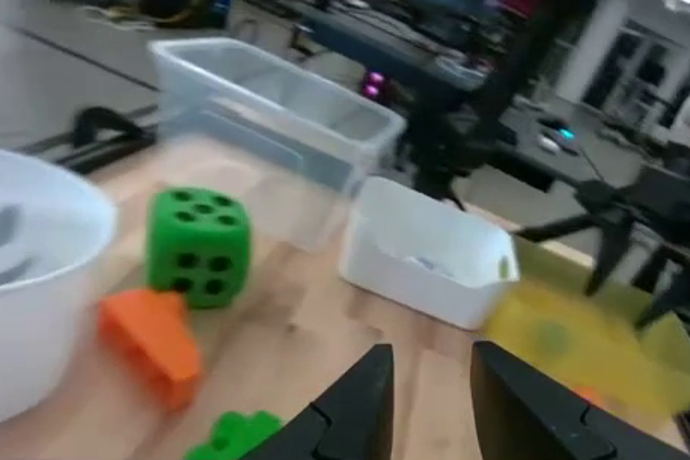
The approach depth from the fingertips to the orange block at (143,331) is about 215 millimetres.
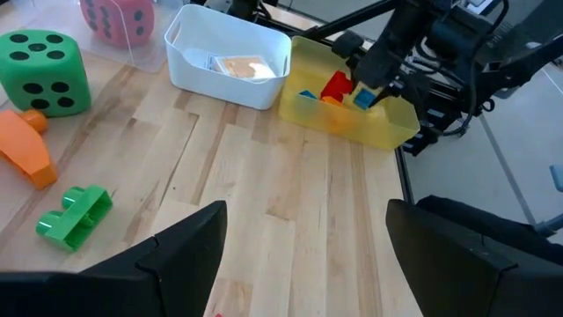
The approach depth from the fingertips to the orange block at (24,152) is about 191 millimetres.
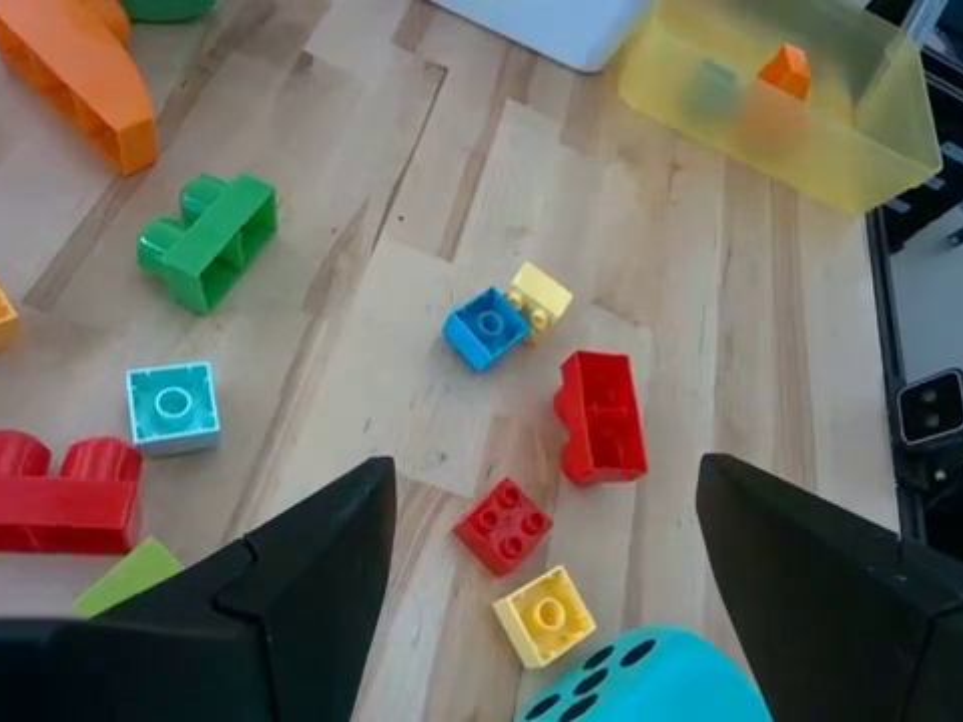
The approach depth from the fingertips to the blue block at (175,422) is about 142 millimetres.
